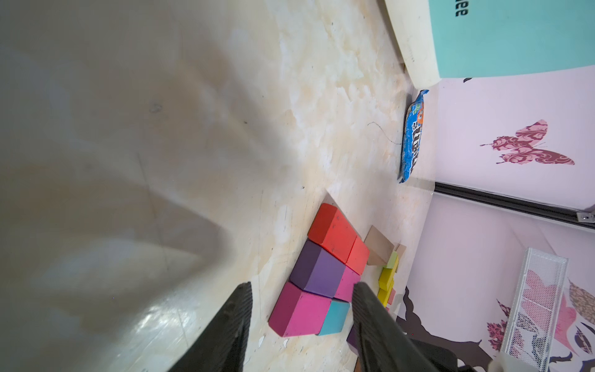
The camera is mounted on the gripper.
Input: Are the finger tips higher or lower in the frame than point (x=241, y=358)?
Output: higher
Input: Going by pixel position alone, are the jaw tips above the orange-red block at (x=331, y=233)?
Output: no
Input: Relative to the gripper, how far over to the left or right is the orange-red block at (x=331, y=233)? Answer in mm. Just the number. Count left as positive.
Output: -24
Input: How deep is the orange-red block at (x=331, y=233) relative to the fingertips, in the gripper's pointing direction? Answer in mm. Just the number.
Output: 62
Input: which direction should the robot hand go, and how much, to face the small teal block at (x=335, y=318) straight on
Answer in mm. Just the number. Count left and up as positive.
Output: (-35, -117)
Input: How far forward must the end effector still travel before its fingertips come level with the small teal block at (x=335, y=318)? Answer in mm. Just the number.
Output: 61
